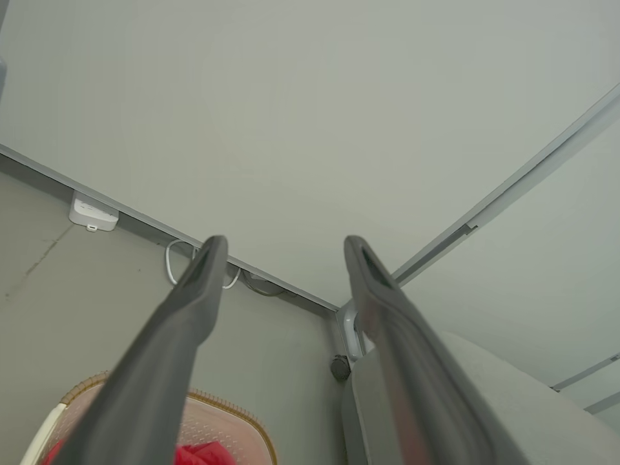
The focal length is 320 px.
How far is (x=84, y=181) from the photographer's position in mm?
626

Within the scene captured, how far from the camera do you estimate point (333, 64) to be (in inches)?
21.70

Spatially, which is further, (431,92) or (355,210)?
(355,210)

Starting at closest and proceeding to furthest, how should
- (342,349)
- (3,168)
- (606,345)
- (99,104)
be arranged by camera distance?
(99,104)
(3,168)
(342,349)
(606,345)

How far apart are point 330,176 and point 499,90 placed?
0.366 metres

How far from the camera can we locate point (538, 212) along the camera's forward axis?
0.817m

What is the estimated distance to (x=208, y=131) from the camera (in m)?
0.595

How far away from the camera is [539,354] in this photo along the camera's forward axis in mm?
1255

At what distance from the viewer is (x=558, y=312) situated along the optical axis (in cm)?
109.5

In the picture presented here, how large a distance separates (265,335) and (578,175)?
848 millimetres

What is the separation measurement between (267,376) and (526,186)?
751 mm

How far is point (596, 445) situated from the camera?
674 millimetres

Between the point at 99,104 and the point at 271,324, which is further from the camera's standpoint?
the point at 271,324

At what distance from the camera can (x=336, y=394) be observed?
32.36 inches

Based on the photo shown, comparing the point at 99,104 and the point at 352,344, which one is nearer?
the point at 99,104

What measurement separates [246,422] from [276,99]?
53.2 cm

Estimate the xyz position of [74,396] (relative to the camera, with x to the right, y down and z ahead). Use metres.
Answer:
(-0.258, 0.180, 0.332)

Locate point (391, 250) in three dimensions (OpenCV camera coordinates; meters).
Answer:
(0.210, 0.047, 0.836)

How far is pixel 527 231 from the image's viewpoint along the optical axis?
852 millimetres

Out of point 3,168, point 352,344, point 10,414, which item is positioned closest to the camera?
point 10,414

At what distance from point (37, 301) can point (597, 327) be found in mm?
1673

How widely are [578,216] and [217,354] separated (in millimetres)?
962

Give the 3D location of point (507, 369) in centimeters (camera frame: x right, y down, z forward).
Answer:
(41.4, 28.8, 68.2)
